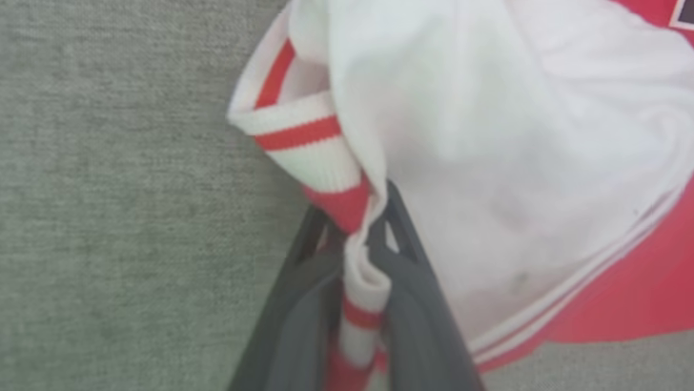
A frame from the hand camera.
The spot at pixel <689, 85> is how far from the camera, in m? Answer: About 0.109 metres.
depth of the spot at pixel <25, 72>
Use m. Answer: About 0.106 metres.
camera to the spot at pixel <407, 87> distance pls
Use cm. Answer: About 8.4 centimetres.
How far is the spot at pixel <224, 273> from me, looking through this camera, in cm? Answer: About 12.2 centimetres.
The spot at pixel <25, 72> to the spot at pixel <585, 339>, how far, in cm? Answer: About 18.3 centimetres.
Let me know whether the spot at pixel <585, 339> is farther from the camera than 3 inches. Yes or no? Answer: Yes.
